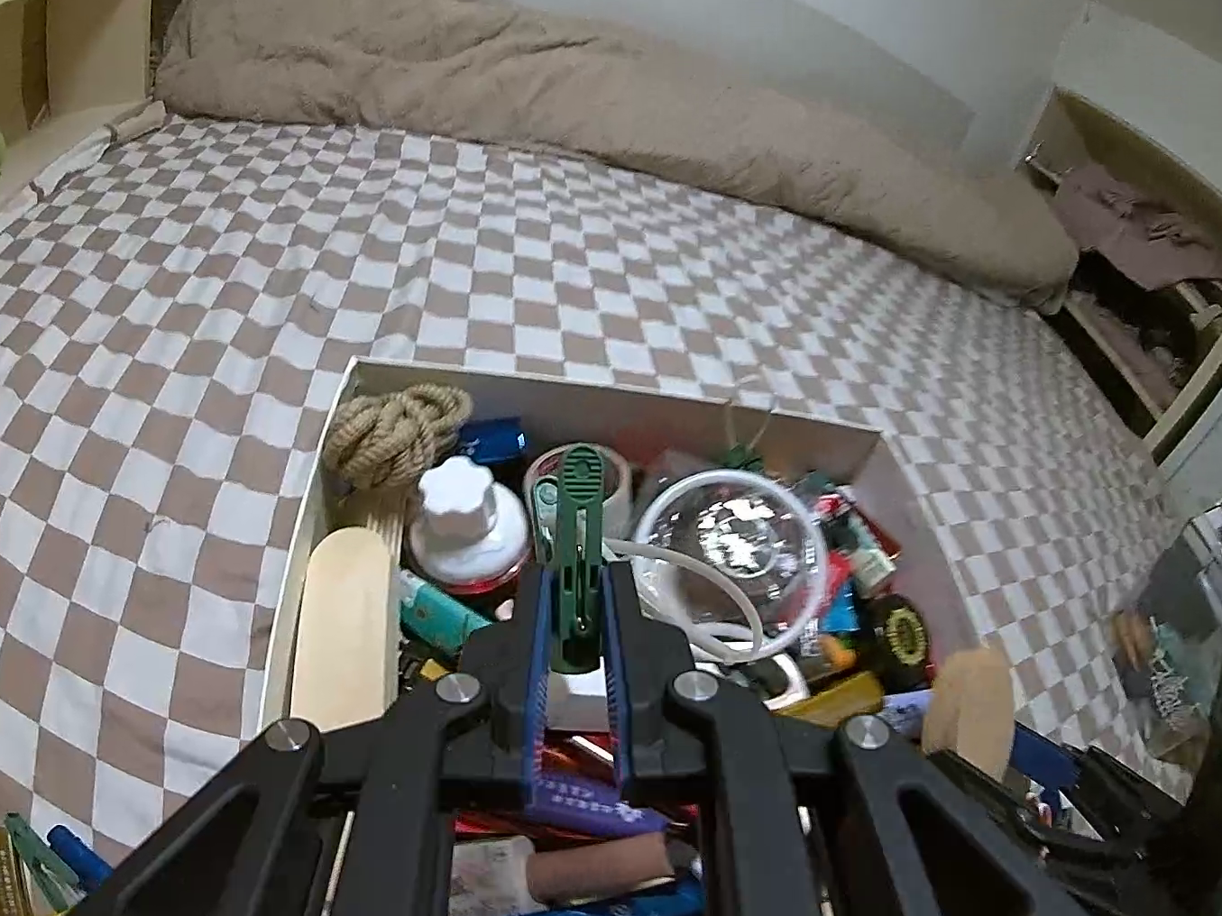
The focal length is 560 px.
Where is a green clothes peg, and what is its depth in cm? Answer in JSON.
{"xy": [578, 543], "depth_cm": 12.6}
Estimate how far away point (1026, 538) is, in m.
0.446
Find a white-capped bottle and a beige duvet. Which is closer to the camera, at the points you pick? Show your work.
White-capped bottle: at (470, 526), depth ≈ 20.8 cm
Beige duvet: at (578, 81), depth ≈ 73.8 cm
Depths: 20.8 < 73.8
Answer: white-capped bottle
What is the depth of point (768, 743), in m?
0.064
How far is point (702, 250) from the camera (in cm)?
65.8
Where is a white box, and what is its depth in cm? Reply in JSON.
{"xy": [362, 374], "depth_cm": 24.0}
